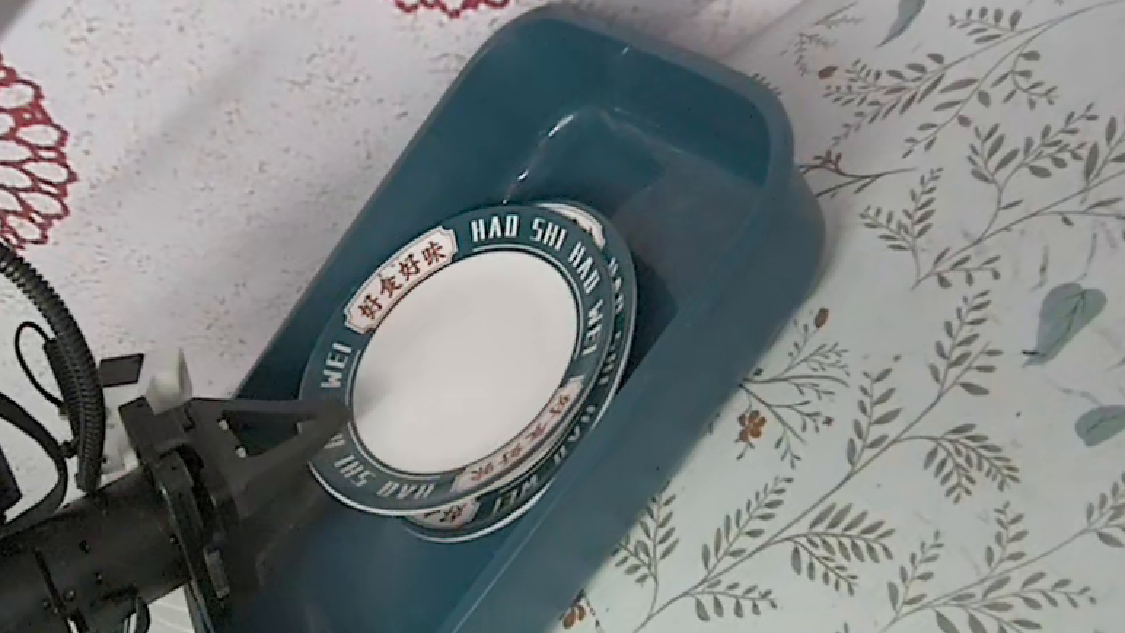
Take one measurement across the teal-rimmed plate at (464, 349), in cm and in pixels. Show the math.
True size ≈ 18.3 cm
Opposite edges: (350, 505), (570, 216)
Size in the image = √((570 − 350)² + (505 − 216)²) = 363 px
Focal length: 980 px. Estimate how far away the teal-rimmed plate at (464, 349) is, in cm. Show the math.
Depth = focal length × true size / size in the image = 980 × 18.3 / 363 = 49.4 cm
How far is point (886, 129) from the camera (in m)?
0.425
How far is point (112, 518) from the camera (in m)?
0.434
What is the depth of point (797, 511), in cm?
37.8
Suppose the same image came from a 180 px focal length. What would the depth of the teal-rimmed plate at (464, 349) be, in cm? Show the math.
Depth = focal length × true size / size in the image = 180 × 18.3 / 363 = 9.1 cm
